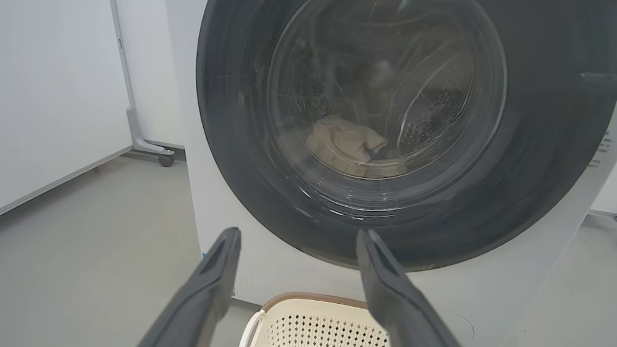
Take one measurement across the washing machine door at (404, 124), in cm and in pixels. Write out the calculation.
Actual size ≈ 46.7 cm
Edge pixels: (201, 124), (607, 124)
Size in the image = 607 - 201 = 406 px
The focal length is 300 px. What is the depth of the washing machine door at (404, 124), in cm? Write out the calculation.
Depth = focal length * actual size / size in the image = 300 * 46.7 / 406 = 34.5 cm
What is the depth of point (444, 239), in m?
0.413
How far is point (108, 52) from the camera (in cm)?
114.6
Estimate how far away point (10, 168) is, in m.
0.871
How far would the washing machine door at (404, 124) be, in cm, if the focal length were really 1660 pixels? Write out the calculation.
Depth = focal length * actual size / size in the image = 1660 * 46.7 / 406 = 190.9 cm
